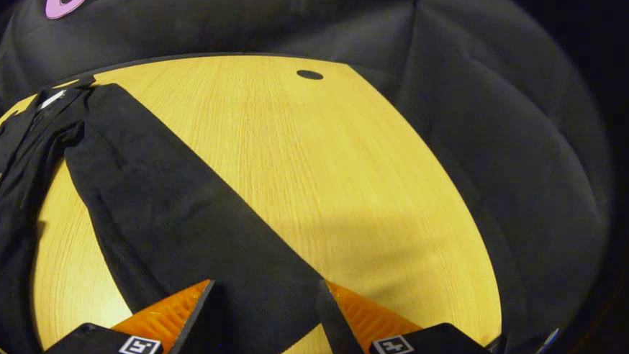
The spot at pixel <329, 150> and the spot at pixel <445, 110>: which of them is farther from the lens?
The spot at pixel <445, 110>.
The spot at pixel <282, 287> and the spot at pixel <101, 107>: which of them is farther from the lens?
The spot at pixel <101, 107>.
The spot at pixel <144, 162> and the spot at pixel <450, 237>: which of them is farther from the lens?
The spot at pixel <450, 237>.
please estimate depth for the spot at pixel <117, 226>
In metres, please.
0.139 metres.
What distance is there between the spot at pixel <329, 150> and the spot at pixel <101, 107> in metres?
0.362 metres.
